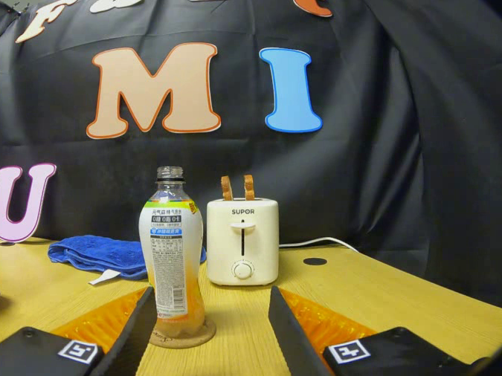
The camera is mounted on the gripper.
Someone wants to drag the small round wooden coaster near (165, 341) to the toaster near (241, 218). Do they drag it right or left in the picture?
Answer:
Right.
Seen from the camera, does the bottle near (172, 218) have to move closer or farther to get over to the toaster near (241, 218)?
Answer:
Farther.
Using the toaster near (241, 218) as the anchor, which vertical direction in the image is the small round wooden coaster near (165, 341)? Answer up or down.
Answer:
Down.
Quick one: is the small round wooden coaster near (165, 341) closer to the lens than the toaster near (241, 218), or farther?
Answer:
Closer.
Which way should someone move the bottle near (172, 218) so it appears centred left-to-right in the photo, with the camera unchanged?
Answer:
Right.
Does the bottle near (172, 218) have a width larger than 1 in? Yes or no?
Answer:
Yes.
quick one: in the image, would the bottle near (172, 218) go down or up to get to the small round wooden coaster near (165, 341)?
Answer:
Down.
